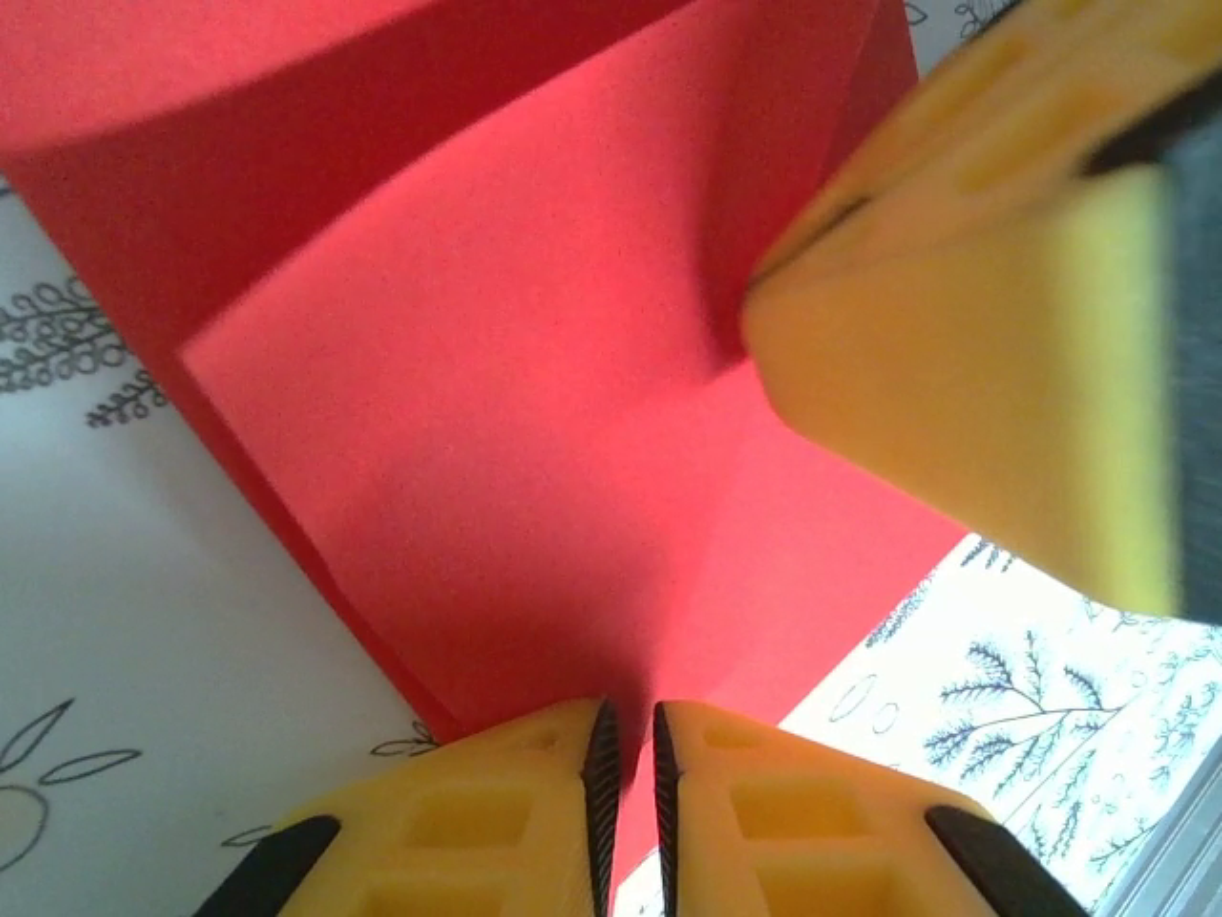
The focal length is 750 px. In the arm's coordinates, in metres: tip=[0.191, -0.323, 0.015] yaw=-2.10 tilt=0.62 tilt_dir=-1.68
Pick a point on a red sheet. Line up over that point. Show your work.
Red sheet: at (516, 440)
Going straight down, the gripper lands at: (628, 729)
Offset right in the image ≈ -0.015 m
Offset up in the image ≈ 0.039 m
Image right, in the arm's axes = (cos(yaw), sin(yaw)) = (cos(-2.10), sin(-2.10)) = (-0.505, -0.863)
Image up, in the arm's axes = (-sin(yaw), cos(yaw)) = (0.863, -0.505)
Move = offset right × image right + offset up × image up = -0.015 × (-0.505, -0.863) + 0.039 × (0.863, -0.505) = (0.041, -0.007) m
New position = tip + move = (0.191, -0.323) + (0.041, -0.007) = (0.232, -0.330) m
Length of the move = √(0.041² + (-0.007)²) = 0.042 m
Lined up before moving (within 0.02 m)? 0.042 ≥ 0.02, so no
